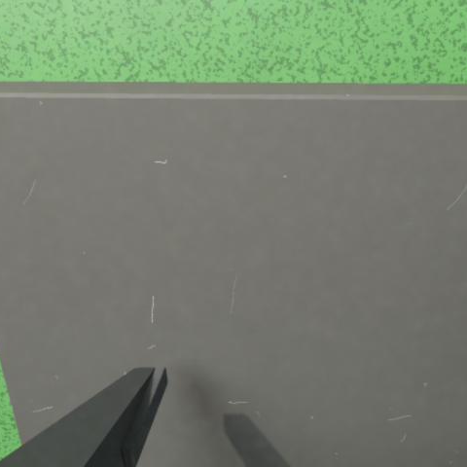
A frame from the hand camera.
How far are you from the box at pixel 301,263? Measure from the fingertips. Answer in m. The gap is 0.028 meters.
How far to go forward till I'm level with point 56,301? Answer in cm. It's 1.3 centimeters.
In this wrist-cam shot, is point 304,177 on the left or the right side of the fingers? I'd say left.
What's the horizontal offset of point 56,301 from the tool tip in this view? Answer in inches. For point 56,301: 2.8 inches to the left.
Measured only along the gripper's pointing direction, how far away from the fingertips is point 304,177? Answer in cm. 1.2 centimeters in the pointing direction.
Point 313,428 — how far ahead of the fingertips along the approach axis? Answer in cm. About 1.1 centimeters.
